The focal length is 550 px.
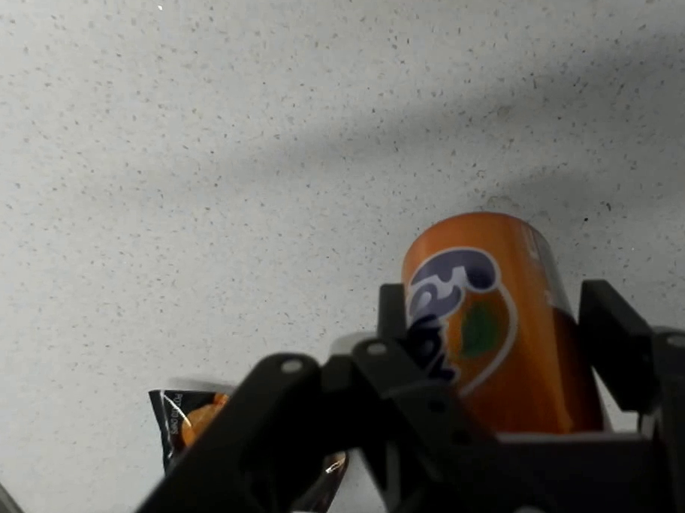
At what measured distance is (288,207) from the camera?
386 millimetres

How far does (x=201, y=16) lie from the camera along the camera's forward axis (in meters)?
0.33

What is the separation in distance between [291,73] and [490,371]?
0.26 meters

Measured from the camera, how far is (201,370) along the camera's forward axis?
1.549 feet

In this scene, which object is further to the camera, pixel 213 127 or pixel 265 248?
pixel 265 248

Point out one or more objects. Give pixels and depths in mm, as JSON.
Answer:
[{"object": "can", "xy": [509, 328], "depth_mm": 141}]

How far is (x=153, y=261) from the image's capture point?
0.42m

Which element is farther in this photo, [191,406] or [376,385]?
[191,406]

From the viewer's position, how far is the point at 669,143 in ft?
1.08

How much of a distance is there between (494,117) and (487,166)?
3.2 cm

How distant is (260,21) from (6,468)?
50.2 centimetres

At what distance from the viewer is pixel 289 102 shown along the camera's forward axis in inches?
13.71

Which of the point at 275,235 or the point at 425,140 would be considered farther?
the point at 275,235

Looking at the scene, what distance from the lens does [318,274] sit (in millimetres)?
411

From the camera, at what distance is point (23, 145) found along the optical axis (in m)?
0.39

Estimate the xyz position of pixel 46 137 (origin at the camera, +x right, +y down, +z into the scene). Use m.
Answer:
(-0.194, -0.078, 0.383)

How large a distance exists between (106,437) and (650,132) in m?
0.51

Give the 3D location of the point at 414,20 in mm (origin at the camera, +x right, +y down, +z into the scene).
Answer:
(41, -135, 314)
